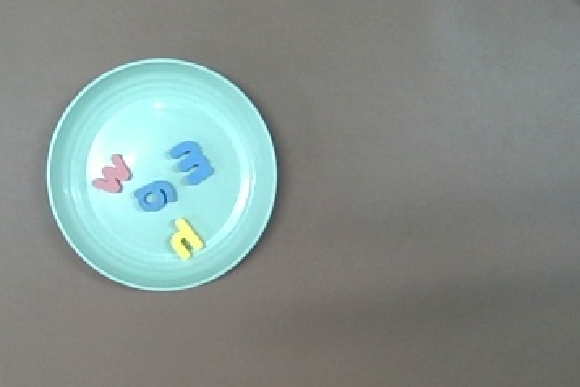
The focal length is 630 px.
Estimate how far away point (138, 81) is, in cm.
54.6
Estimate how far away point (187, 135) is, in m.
0.559
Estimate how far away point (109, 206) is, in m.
0.566
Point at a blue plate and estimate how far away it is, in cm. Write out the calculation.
Location: (162, 154)
Endpoints: (162, 59), (162, 290)
Size in the image = 290 - 59 = 231 px
Real size ~ 20.0 cm
Depth = focal length * real size / size in the image = 630 * 20.0 / 231 = 54.5 cm
